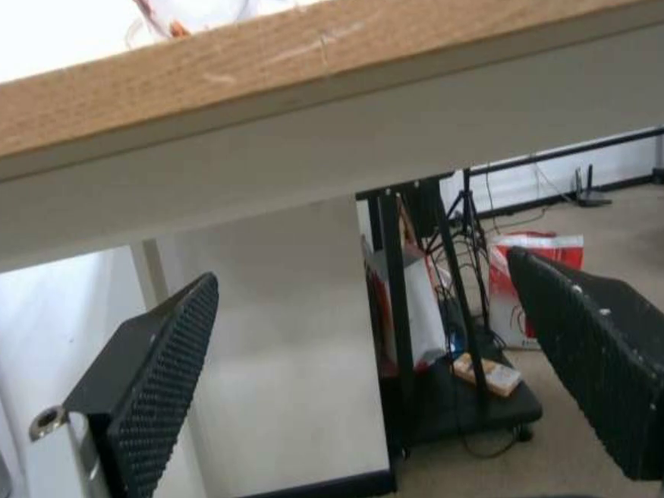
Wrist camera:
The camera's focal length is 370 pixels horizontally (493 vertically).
Distance from camera to the spot at <226, 445>: does it exceed 240 centimeters? Answer yes or no.
no
which one is more distant the spot at <592, 407> or the spot at <42, 374>
the spot at <42, 374>
Tell me how far it is between the spot at <226, 445> and the spot at <592, 407>.
about 98.9 centimeters
Please estimate how far the spot at <372, 487> lies from the spot at <42, 374>.
about 86.5 centimeters
For this image, determine the depth of the spot at <70, 124>.
about 15.0 centimeters
Find the distance between the spot at <486, 380> and the camera.
about 106.5 centimeters
How far away from the viewer does the spot at <372, 487> sit?
about 96.3 centimeters
Judging from the image, how far is the spot at <42, 140> from the spot at <486, 380>?
about 112.2 centimeters
